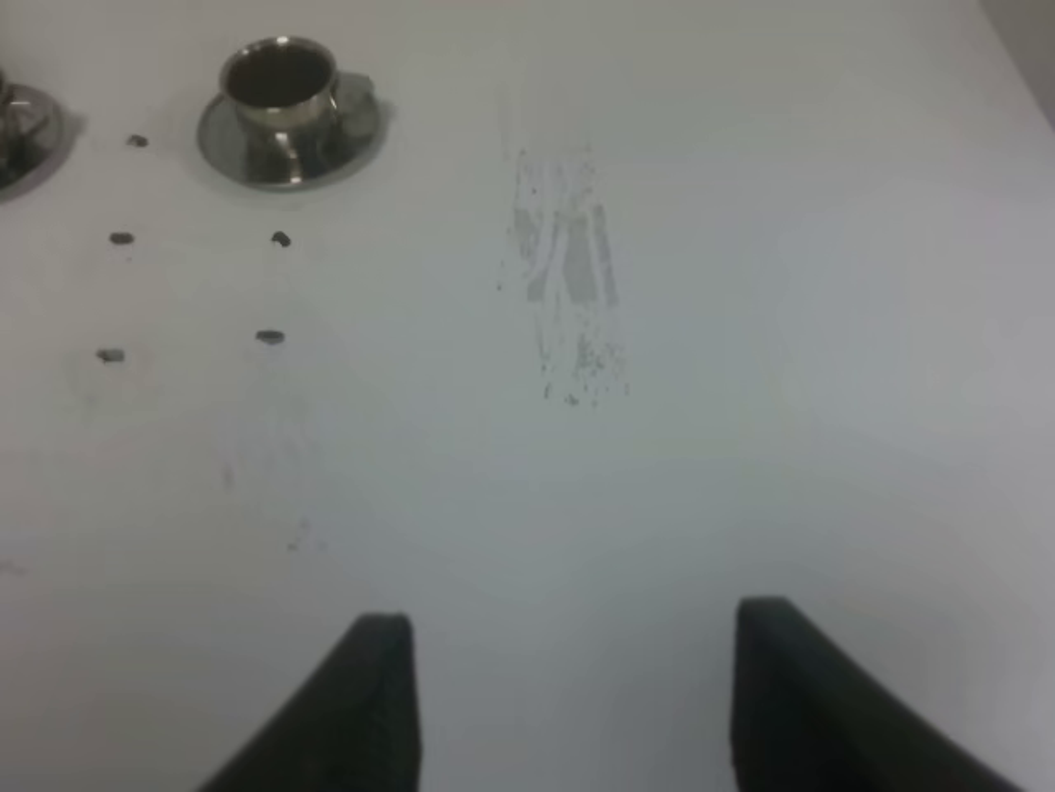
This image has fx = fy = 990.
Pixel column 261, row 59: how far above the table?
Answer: It's 3.7 cm up.
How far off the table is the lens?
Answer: It's 34.8 cm up.
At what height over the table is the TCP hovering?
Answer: The drop is 23.2 cm.
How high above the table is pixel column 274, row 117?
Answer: It's 3.7 cm up.
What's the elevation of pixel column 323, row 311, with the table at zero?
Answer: Its height is 0.0 cm.
